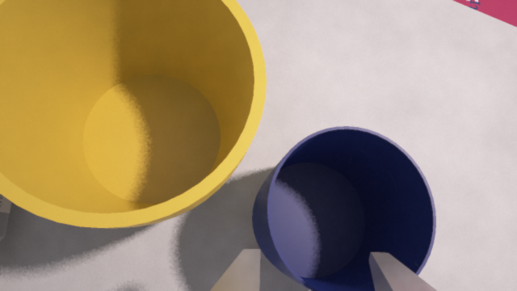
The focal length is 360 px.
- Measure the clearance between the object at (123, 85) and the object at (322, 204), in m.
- approximately 0.014 m
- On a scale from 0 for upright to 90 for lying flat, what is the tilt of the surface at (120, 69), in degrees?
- approximately 14 degrees
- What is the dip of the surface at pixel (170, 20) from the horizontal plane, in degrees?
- approximately 84 degrees
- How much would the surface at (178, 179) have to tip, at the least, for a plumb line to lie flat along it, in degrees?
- approximately 90 degrees
